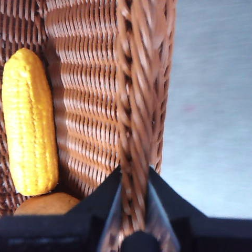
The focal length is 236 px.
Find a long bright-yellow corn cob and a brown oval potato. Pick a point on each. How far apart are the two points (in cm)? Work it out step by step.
Long bright-yellow corn cob: at (29, 121), depth ≈ 21.1 cm
Brown oval potato: at (47, 204), depth ≈ 21.5 cm
Gap across the image ≈ 7.6 cm
Depth gap = 21.5 - 21.1 = 0.4 cm
Total distance = sqrt(gap across the image^2 + depth gap^2) = sqrt(7.6^2 + 0.4^2) = 7.6 cm
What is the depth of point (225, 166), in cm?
31.2
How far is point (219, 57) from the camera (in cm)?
29.9
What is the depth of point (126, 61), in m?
0.102
